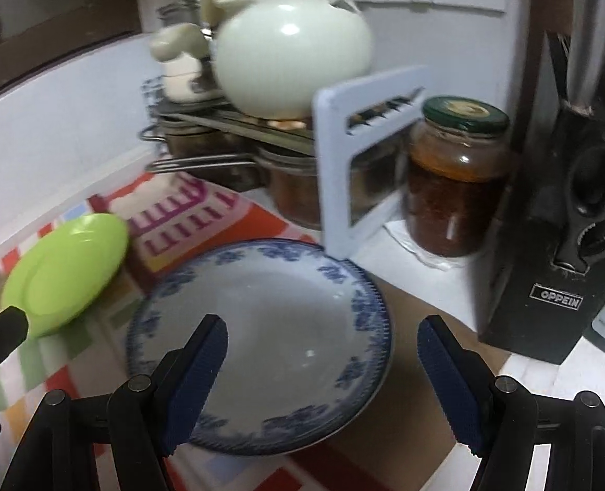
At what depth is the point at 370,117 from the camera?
244 millimetres

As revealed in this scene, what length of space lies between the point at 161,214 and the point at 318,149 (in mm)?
259

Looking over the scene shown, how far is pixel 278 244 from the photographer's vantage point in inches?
11.78

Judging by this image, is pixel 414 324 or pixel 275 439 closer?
pixel 275 439

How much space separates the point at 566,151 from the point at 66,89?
1.740ft

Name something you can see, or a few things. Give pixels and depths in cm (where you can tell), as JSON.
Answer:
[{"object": "bench", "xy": [595, 380]}, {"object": "black knife block", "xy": [528, 289], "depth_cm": 16.3}]

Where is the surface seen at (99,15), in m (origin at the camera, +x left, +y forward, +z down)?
(0.331, 0.332, -0.355)

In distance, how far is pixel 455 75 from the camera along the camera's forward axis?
0.270m

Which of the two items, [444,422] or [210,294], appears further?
[210,294]

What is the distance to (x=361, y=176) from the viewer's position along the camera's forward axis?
27.8cm

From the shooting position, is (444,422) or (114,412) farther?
(444,422)

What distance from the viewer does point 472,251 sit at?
0.886 ft

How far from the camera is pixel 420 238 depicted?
28.2 cm

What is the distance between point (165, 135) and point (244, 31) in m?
0.226

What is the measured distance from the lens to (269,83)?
0.215 m

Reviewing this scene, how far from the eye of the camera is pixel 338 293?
25.3 centimetres

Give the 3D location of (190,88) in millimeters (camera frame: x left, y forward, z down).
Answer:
(130, 319, -176)

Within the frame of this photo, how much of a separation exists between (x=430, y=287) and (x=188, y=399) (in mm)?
225
